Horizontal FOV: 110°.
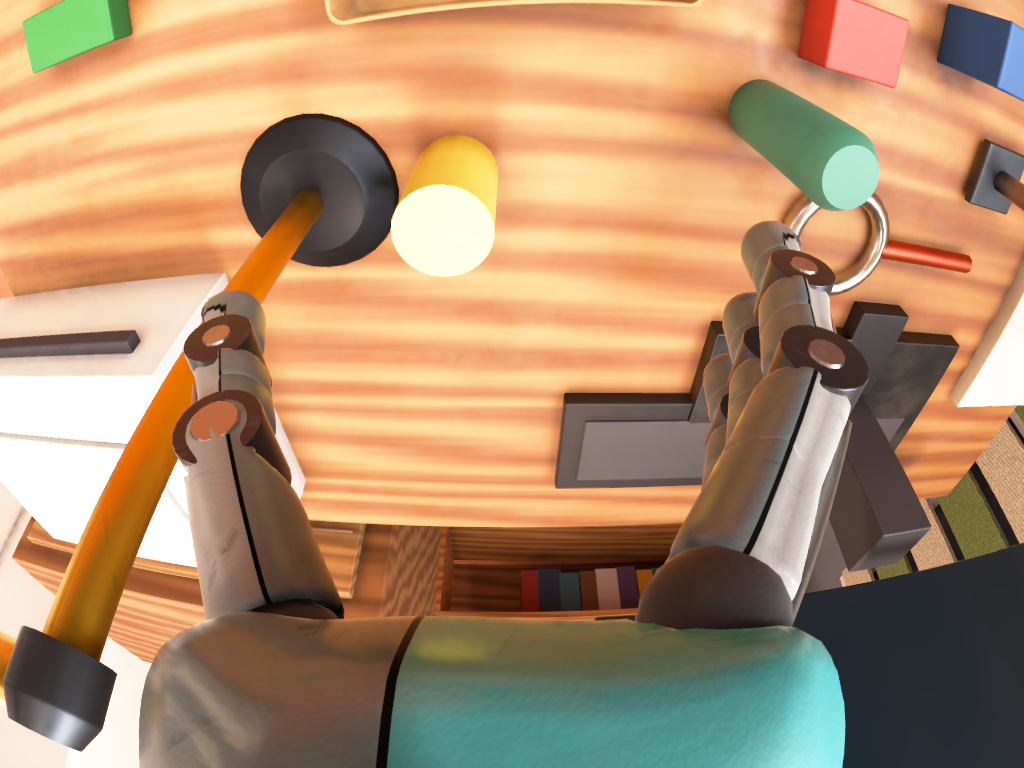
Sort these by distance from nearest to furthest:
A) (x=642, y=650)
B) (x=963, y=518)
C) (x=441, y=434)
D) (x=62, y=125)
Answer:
1. (x=642, y=650)
2. (x=62, y=125)
3. (x=441, y=434)
4. (x=963, y=518)

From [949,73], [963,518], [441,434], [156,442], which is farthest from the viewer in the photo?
[963,518]

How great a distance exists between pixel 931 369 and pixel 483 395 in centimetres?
47.0

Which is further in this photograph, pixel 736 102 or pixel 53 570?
pixel 53 570

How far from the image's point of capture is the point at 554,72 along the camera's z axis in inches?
11.57

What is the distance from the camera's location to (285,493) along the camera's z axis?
0.248 ft

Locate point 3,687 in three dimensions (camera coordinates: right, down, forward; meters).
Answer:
(-0.151, 0.090, 0.086)

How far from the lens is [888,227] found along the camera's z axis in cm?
33.9

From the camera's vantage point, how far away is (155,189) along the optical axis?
1.093ft

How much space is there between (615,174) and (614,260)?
7.0 cm

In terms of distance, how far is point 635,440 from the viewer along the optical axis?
50.0 centimetres

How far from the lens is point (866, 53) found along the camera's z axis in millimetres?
232

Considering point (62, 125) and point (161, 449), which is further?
point (62, 125)

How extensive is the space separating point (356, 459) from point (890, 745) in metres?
0.547

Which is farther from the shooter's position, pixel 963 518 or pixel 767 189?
pixel 963 518

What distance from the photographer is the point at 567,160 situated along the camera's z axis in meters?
0.336

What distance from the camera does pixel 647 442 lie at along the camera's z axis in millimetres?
503

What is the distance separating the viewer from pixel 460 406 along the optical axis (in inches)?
19.53

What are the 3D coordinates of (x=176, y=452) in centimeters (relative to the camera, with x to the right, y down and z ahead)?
(-5.6, 1.1, 7.6)

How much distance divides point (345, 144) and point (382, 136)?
0.025 m

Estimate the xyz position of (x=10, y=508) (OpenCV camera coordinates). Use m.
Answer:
(-1.487, 0.369, 1.043)

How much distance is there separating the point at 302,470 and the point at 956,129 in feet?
2.384

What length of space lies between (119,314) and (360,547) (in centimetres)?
44.5
